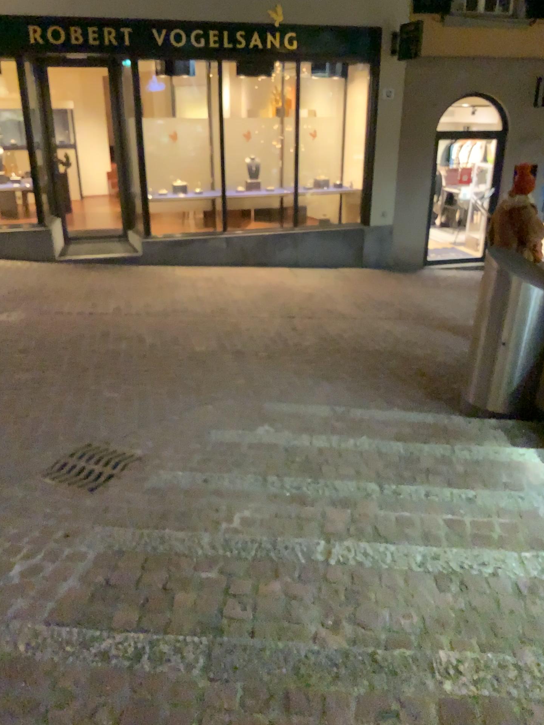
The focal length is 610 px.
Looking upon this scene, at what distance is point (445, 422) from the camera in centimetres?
409

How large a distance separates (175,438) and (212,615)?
1.65 metres

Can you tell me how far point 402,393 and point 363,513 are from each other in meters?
2.06

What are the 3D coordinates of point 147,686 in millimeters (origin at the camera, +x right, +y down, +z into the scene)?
(-353, 915, 1735)

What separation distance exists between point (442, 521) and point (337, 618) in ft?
2.76

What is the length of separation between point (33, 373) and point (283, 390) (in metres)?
1.83

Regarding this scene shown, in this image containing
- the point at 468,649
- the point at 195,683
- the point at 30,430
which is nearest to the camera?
the point at 195,683

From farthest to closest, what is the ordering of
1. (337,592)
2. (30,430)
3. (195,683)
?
1. (30,430)
2. (337,592)
3. (195,683)

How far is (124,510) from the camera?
9.12 ft

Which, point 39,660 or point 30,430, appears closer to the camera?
point 39,660

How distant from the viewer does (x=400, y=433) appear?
3.84 m

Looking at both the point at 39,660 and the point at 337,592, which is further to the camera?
the point at 337,592

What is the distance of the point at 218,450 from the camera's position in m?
3.48

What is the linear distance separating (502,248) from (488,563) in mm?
2315

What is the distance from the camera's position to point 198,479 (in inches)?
123

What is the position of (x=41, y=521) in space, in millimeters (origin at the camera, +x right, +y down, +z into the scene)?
(-999, 691, 2660)

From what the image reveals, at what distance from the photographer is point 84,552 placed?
2425 mm

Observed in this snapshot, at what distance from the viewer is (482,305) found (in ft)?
13.8

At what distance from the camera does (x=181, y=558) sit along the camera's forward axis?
2.39 metres

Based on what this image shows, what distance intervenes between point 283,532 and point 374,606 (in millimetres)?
596

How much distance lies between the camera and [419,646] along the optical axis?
1873mm

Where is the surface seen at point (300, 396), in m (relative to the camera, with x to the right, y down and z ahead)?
(0.21, 0.25, 4.48)

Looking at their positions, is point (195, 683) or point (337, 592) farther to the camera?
point (337, 592)
